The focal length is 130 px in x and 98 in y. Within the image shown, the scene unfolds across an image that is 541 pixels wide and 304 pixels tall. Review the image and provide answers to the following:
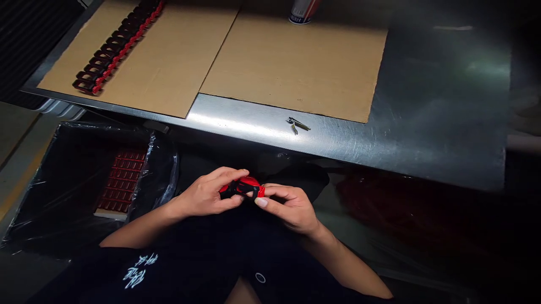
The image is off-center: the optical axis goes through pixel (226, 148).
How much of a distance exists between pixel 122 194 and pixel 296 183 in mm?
825

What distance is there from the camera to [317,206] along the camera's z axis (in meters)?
1.07

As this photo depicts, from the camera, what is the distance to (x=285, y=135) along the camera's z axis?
12.21 inches

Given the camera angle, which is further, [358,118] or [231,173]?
[358,118]

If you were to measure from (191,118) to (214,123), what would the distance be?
0.06 m

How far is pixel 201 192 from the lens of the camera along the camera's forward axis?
213mm

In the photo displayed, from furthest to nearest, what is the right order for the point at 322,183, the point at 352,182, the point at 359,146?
the point at 352,182 > the point at 322,183 > the point at 359,146

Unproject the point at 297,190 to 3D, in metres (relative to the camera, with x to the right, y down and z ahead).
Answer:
(0.112, 0.087, 0.211)

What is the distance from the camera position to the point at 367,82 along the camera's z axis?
323 mm

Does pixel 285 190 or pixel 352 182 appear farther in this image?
pixel 352 182

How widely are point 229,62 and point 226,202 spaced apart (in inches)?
17.23

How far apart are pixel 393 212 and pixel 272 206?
1.20m

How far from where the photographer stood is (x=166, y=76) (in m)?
0.35

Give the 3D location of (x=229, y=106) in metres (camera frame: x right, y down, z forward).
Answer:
(0.008, -0.141, 0.329)

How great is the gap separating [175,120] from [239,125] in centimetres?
16.0

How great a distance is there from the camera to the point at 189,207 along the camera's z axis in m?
0.22

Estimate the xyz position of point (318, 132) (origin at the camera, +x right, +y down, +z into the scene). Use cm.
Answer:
(21.3, -5.2, 30.8)

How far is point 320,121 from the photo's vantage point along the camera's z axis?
0.31 m

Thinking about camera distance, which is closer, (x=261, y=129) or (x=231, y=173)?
(x=231, y=173)

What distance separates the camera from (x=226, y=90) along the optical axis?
338 mm

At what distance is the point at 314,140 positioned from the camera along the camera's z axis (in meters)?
0.30

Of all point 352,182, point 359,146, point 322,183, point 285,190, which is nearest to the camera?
point 285,190

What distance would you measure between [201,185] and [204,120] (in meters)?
0.20
